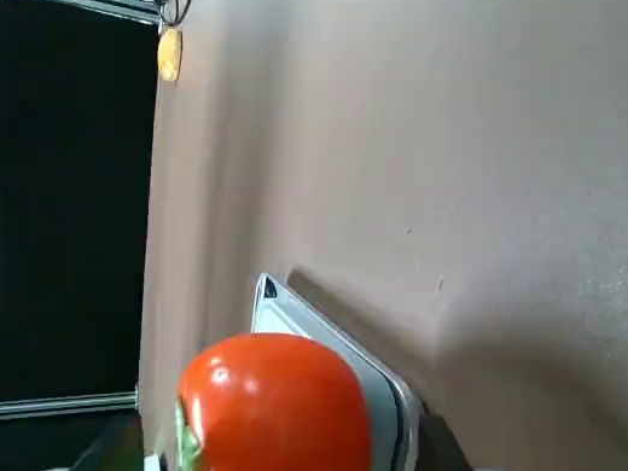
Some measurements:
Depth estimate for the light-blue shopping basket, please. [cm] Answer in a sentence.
I can't tell, because I don't see any light-blue shopping basket.
